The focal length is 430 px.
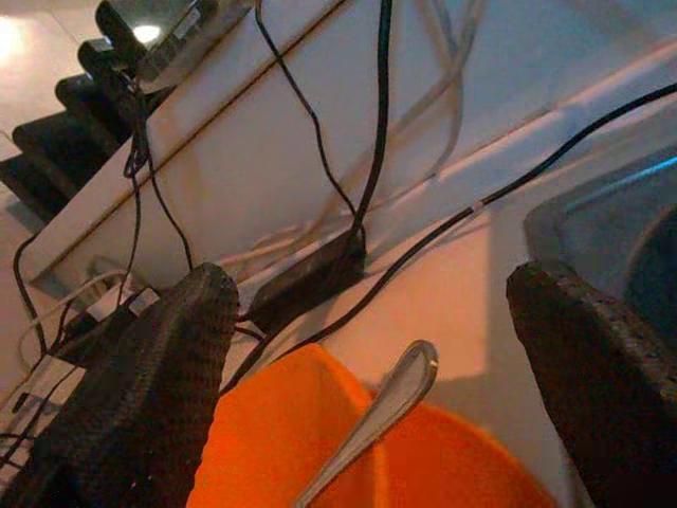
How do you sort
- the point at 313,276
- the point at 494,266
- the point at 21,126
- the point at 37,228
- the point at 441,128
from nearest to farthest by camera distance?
the point at 494,266 → the point at 441,128 → the point at 313,276 → the point at 21,126 → the point at 37,228

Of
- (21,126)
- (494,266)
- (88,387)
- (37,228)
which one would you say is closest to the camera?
(88,387)

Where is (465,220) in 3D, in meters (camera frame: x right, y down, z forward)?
(0.105, -0.029, 0.359)

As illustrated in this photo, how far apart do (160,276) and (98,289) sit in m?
0.100

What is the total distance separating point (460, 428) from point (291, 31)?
295mm

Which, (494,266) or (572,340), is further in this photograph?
(494,266)

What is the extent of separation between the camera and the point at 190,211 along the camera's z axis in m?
0.459

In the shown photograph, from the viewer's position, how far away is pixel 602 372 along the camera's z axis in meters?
0.069

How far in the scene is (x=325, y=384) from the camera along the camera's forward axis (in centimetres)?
19.5

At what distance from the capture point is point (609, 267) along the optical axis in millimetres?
225

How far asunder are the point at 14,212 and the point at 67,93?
0.240 metres

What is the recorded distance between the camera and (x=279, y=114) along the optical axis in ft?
1.193

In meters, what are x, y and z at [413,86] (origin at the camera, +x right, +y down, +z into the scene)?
(0.056, -0.131, 0.329)

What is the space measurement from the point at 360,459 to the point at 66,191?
21.82 inches

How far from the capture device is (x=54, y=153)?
0.523 metres

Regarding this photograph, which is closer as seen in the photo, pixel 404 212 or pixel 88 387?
pixel 88 387

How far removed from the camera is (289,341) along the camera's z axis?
1.296ft

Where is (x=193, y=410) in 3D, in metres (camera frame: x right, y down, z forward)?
(-0.026, 0.027, 0.074)

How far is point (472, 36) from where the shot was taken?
0.302 metres

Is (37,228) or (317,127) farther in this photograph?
(37,228)

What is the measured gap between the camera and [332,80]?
13.18 inches

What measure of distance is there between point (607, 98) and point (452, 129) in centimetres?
11.2

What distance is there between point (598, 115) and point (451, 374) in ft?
0.746
